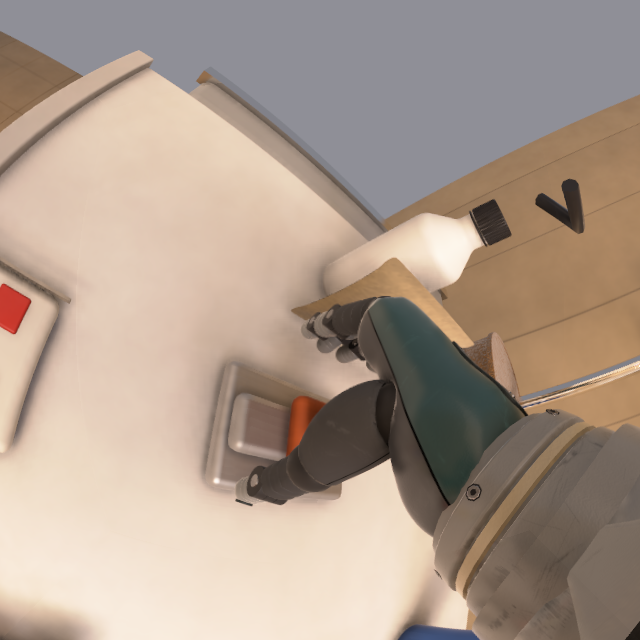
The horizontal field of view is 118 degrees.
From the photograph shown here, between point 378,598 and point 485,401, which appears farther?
point 378,598

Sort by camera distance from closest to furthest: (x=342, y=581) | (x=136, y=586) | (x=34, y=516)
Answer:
(x=34, y=516) < (x=136, y=586) < (x=342, y=581)

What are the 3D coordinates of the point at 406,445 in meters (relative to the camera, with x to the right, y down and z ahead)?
(0.023, 0.034, 0.077)

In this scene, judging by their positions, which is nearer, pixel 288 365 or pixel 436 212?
pixel 288 365

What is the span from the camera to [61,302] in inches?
6.13

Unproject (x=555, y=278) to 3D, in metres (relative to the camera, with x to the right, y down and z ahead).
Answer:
(0.669, -0.118, 0.703)

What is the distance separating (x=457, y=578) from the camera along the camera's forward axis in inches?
1.96

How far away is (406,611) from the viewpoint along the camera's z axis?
0.278m

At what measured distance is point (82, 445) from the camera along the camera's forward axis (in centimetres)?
14.0

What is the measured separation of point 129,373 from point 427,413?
0.616ft

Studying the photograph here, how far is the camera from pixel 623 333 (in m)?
0.504

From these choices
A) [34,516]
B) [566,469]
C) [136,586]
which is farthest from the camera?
[136,586]

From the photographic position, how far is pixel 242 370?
0.233m

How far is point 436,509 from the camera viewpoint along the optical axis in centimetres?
6.4

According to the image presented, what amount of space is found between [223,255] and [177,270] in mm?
53

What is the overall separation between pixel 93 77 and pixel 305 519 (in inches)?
19.10

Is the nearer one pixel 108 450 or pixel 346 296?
pixel 108 450

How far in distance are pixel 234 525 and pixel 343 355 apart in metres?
0.156

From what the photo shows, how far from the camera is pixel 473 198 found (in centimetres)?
104.8

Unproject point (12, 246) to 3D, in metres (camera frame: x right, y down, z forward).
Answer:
(-0.208, -0.050, 0.132)

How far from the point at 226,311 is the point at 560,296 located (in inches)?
33.49

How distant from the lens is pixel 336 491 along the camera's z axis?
25.8 cm

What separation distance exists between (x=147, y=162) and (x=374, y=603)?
1.733 feet
